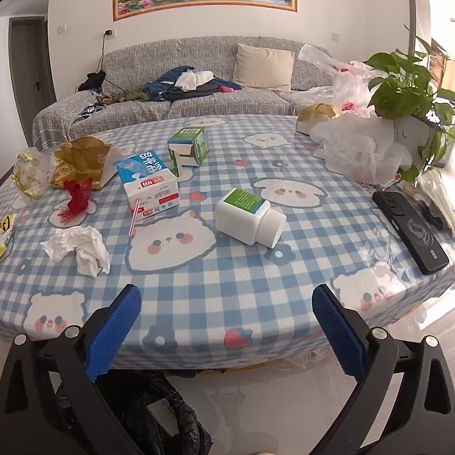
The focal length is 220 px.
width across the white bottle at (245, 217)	5.0 cm
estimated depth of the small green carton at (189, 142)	32.1 cm
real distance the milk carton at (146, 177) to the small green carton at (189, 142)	10.4 cm
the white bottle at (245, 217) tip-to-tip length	7.1 cm
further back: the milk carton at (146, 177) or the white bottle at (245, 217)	The milk carton
